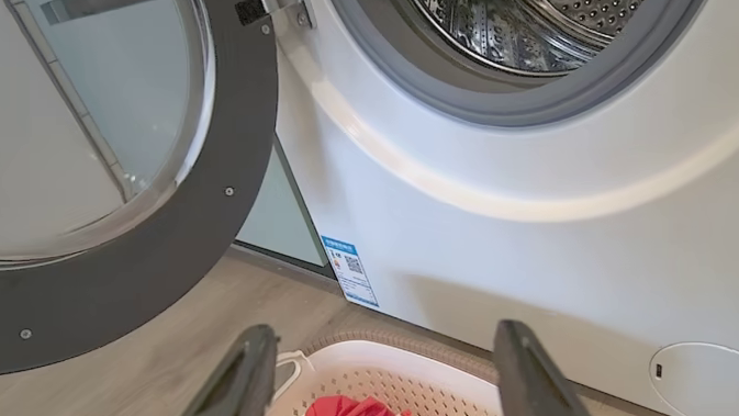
Q: Find a washing machine. Give the pixel, then the depth in cm.
A: (667, 187), 37.2 cm
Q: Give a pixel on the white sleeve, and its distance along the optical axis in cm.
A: There isn't a white sleeve in this view.
Q: Can you estimate how far point (569, 205) is from the basket at (436, 383)?
A: approximately 20.2 cm
Q: What's the range from the camera to the blue label sticker?
A: approximately 74.0 cm
Q: If I'm looking through this camera, how far away is point (293, 93)?
A: approximately 58.9 cm
